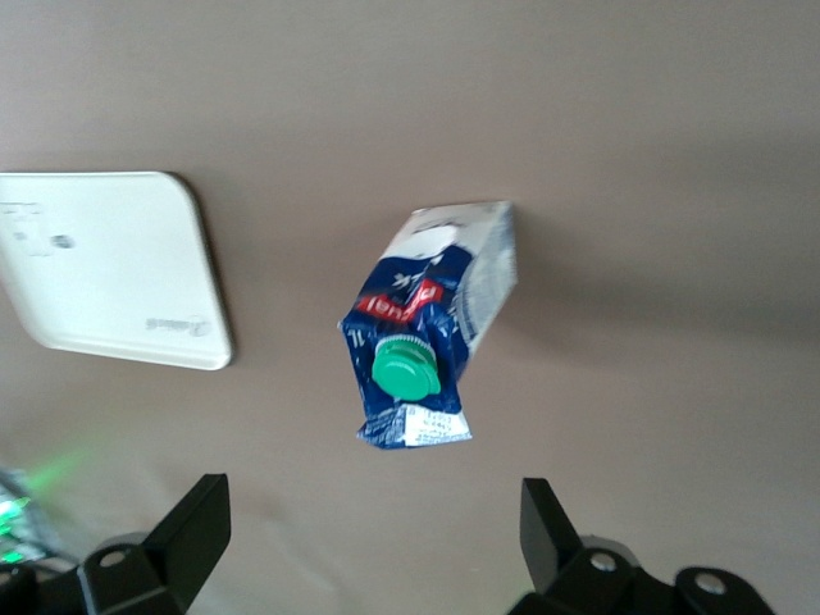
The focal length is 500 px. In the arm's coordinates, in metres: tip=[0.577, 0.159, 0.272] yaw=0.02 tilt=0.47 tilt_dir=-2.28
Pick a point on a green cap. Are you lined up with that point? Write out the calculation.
Green cap: pixel (405, 372)
Where the gripper would land: (436, 377)
Offset right in the picture ~ -0.013 m
Offset up in the picture ~ 0.003 m
Picture right, in the arm's axes = (cos(yaw), sin(yaw)) = (cos(0.02), sin(0.02)) = (1.000, 0.020)
Picture up, in the arm's axes = (-sin(yaw), cos(yaw)) = (-0.020, 1.000)
Move = offset right * picture right + offset up * picture up = -0.013 * (1.000, 0.020) + 0.003 * (-0.020, 1.000) = (-0.013, 0.003) m
Goal = tip + move = (0.577, 0.159) + (-0.013, 0.003) = (0.564, 0.162) m
Length of the move = sqrt((-0.013)**2 + 0.003**2) = 0.013 m
Lined up (within 0.02 m)? 0.013 < 0.02, so yes
